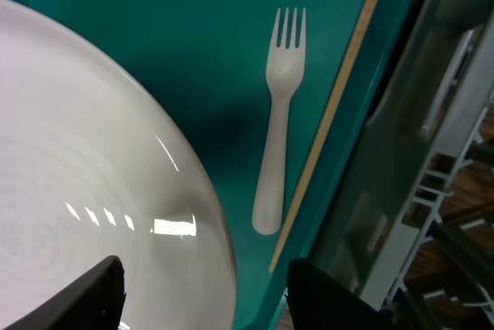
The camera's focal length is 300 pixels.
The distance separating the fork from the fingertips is 0.158 metres.
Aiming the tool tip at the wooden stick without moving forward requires 0.096 metres right and 0.070 metres up.
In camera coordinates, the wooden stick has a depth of 0.185 metres.
